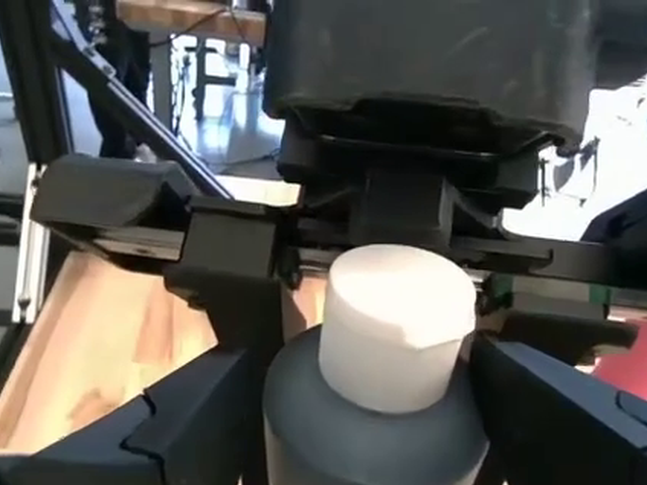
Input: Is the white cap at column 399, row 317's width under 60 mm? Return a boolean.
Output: True
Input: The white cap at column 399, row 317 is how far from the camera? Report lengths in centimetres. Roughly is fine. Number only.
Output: 8
